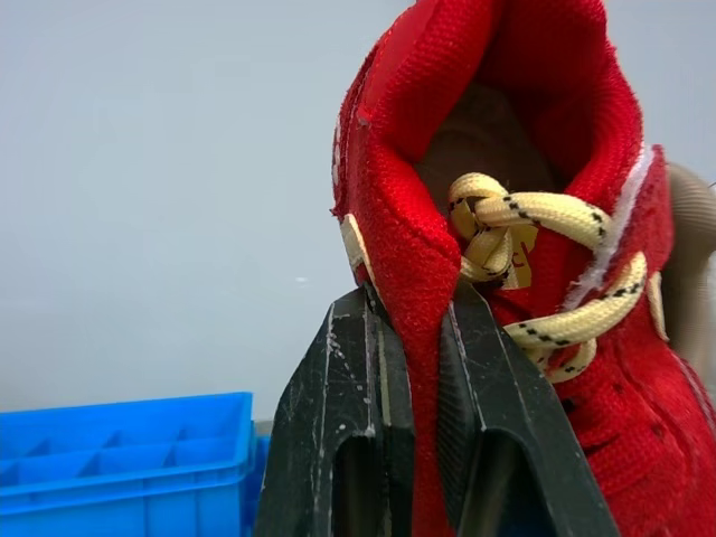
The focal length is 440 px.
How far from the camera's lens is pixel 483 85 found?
0.300ft

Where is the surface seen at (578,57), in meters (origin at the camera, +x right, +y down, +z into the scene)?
(0.037, -0.035, 0.075)

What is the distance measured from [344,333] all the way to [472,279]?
0.03 metres

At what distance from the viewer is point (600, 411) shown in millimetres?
80

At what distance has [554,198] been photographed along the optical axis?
0.07m

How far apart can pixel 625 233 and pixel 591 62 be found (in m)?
0.03

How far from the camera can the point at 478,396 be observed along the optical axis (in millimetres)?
60

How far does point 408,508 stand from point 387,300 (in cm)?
3.1

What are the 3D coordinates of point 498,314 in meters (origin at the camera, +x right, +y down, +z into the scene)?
(0.026, 0.010, 0.084)

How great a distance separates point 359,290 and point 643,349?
6.1cm

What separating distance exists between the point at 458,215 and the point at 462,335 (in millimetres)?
27

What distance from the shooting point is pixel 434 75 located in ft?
0.24

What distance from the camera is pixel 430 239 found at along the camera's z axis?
0.07 meters

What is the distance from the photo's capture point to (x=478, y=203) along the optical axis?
83mm

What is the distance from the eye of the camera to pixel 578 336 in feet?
0.23

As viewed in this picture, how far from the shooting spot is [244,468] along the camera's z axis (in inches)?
16.42

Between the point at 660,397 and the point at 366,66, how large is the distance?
9.0cm

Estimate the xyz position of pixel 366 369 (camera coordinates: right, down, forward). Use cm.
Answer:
(0.0, 1.6, 6.5)

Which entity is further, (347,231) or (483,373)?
(347,231)
